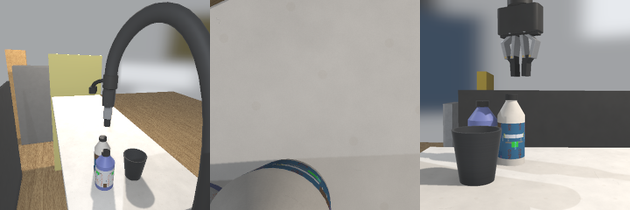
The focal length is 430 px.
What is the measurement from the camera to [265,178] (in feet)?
0.657

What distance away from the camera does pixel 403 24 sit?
31.9cm

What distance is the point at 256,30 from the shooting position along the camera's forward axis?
12.65 inches

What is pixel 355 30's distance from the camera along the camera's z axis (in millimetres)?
320

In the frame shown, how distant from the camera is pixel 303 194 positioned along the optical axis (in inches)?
7.77

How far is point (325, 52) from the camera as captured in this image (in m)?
0.319

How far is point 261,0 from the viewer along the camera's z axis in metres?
0.323

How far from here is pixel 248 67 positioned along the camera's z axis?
0.320 m
